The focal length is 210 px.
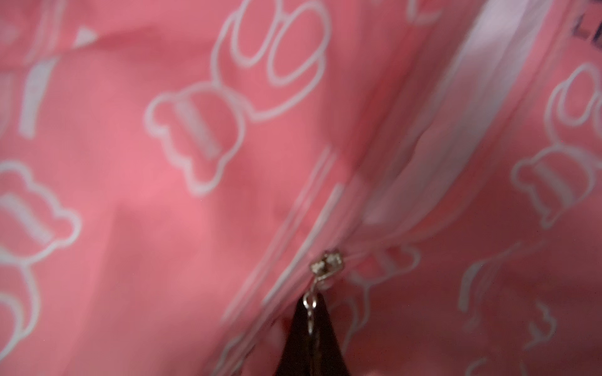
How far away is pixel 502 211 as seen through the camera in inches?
3.81

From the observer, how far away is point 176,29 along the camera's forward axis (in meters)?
0.062

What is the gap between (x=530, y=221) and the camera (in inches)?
3.83

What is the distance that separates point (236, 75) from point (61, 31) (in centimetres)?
4.7

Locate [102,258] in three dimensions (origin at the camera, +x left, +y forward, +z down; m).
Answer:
(0.058, 0.061, 0.019)

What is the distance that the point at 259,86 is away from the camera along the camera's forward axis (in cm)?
6.7

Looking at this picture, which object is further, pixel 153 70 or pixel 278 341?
pixel 278 341

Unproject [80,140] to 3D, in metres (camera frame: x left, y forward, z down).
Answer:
(0.063, 0.060, -0.012)

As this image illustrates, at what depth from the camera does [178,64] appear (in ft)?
0.205

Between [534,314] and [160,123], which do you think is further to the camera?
[534,314]

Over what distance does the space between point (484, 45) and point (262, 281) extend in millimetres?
125

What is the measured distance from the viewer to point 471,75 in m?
0.087

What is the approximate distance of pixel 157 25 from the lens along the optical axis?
0.061 metres

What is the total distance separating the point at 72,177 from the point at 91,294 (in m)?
0.032

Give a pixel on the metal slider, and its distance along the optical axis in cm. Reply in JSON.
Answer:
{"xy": [327, 260], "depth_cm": 8.6}

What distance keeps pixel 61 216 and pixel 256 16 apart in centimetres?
7.8

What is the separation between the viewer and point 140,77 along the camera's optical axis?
0.061m

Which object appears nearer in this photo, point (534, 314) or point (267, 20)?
point (267, 20)
